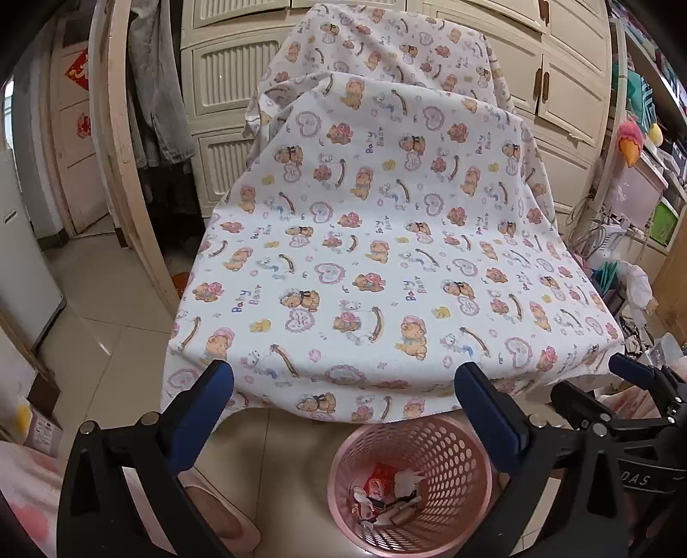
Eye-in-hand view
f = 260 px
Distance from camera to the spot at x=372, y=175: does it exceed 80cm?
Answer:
No
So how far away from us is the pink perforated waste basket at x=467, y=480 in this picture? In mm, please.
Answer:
307mm
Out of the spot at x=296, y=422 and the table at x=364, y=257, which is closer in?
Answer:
The table at x=364, y=257
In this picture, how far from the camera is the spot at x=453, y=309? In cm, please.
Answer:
24.4cm
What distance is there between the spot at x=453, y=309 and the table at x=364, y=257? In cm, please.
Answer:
11.7cm
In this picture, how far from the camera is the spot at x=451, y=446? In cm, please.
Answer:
35.8cm
